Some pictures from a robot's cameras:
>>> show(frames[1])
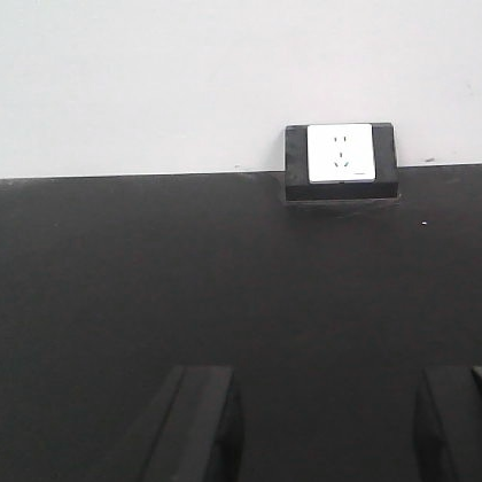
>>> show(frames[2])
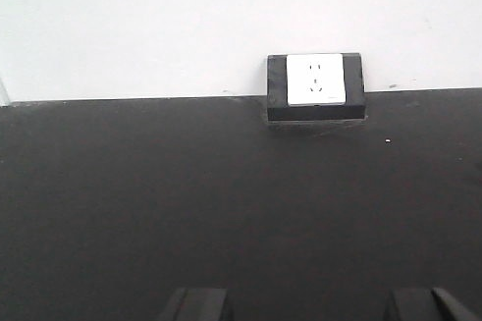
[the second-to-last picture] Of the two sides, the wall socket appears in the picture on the right.
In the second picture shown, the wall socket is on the right.
